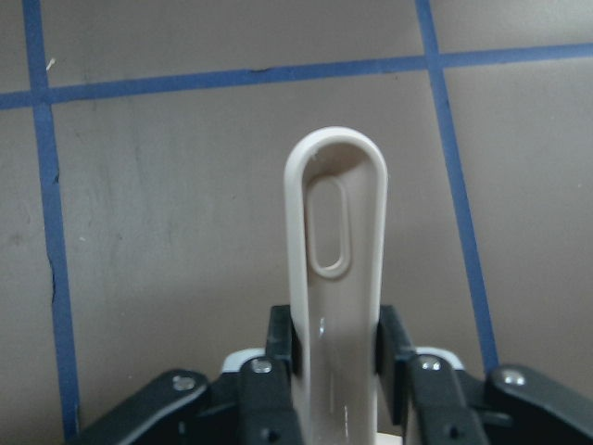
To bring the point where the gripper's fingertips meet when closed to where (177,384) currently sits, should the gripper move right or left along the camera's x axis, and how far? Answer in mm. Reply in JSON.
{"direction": "left", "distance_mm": 41}

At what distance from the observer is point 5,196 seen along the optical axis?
0.24 meters

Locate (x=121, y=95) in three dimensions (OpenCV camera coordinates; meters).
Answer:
(-0.107, -0.074, 0.254)

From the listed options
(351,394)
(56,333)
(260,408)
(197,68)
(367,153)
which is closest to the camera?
(260,408)

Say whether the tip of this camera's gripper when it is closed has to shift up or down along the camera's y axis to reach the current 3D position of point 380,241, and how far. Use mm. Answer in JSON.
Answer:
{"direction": "up", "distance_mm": 32}

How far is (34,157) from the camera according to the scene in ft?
0.80

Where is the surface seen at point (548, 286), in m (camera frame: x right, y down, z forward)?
(0.150, 0.040, 0.265)

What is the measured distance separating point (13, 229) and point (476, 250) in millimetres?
267

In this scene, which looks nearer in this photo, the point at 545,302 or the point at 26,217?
the point at 26,217

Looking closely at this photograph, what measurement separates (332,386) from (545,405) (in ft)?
0.27

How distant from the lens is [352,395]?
15.9cm

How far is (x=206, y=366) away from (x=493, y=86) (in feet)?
0.81

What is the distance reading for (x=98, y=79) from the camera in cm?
25.4

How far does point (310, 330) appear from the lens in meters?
0.16

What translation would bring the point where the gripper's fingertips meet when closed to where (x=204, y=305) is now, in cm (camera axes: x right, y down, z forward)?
(-6.8, 0.9, 8.5)

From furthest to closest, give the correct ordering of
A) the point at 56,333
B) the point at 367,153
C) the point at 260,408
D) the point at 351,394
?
the point at 56,333
the point at 351,394
the point at 367,153
the point at 260,408

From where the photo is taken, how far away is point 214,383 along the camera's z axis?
11.3 centimetres

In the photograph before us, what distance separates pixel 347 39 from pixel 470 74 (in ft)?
0.27

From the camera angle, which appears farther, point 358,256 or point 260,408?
point 358,256

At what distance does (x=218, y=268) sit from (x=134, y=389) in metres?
0.08

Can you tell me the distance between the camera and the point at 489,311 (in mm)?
259

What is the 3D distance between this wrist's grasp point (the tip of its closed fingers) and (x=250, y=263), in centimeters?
10.0

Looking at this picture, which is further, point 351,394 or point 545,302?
point 545,302

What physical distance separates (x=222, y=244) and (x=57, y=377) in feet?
0.37

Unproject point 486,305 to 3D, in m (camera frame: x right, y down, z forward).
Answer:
(0.110, 0.050, 0.259)

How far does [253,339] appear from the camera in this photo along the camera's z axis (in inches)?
9.61

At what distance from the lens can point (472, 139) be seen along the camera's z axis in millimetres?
272
